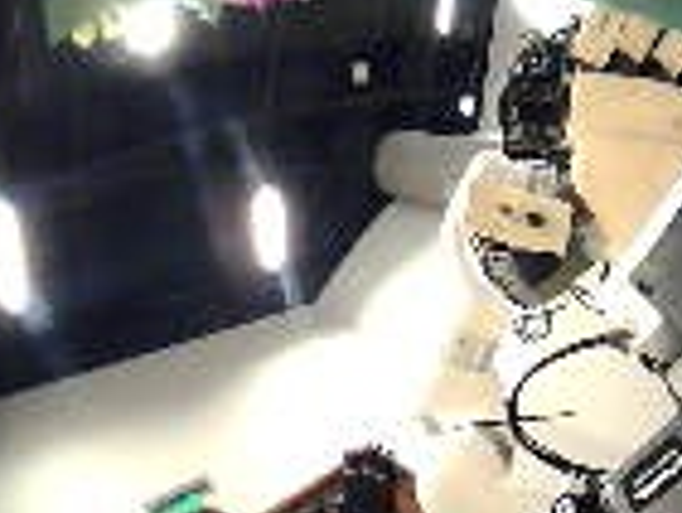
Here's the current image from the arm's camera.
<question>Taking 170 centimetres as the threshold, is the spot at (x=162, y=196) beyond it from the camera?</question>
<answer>yes</answer>
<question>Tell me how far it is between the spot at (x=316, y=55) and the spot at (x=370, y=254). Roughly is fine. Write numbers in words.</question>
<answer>one hundred sixty-three centimetres</answer>
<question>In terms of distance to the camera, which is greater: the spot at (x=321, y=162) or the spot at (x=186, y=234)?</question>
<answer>the spot at (x=321, y=162)</answer>
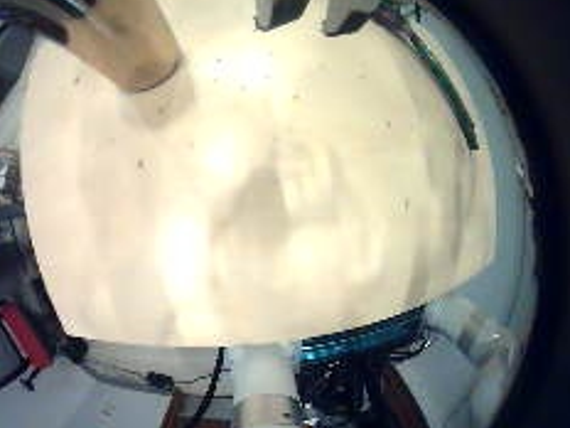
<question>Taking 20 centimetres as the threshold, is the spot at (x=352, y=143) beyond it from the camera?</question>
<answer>yes</answer>
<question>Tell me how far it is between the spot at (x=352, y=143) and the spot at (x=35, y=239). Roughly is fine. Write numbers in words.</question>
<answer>fifty-five centimetres</answer>
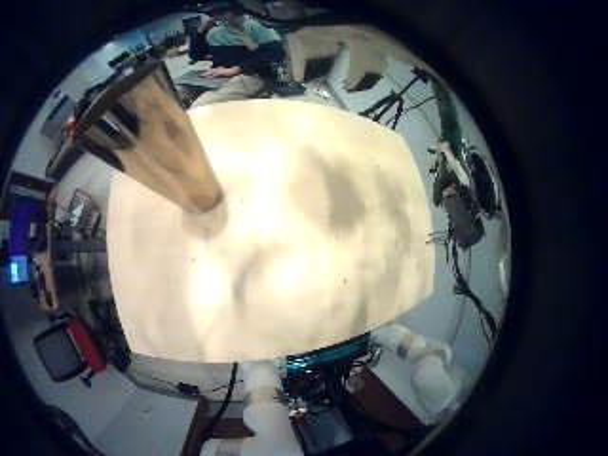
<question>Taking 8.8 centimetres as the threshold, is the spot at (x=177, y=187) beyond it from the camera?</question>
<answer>yes</answer>
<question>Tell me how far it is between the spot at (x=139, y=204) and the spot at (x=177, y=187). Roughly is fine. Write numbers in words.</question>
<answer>twenty-five centimetres</answer>
